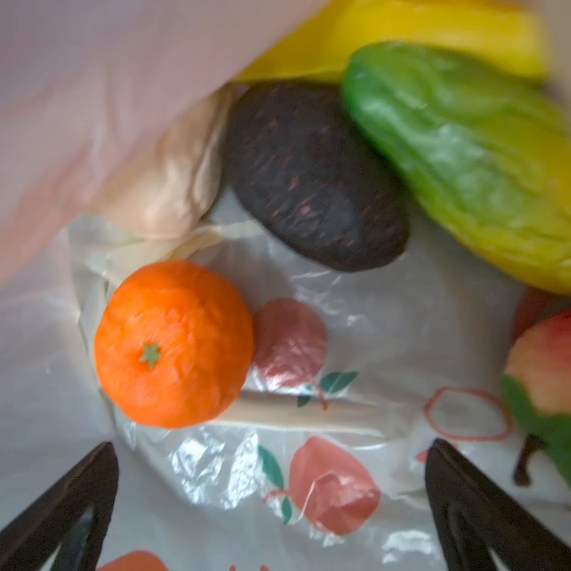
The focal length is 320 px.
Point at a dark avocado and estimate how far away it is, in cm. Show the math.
Location: (306, 173)
Endpoints: (249, 89), (373, 268)
Span in pixels = sqrt((373 - 249)^2 + (268 - 89)^2) = 218 px
Real span ≈ 8.6 cm
Depth = focal length * real span / span in pixels = 320 * 8.6 / 218 = 12.6 cm
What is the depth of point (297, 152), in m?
0.119
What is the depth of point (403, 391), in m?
0.146
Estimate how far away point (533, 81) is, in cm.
10.4
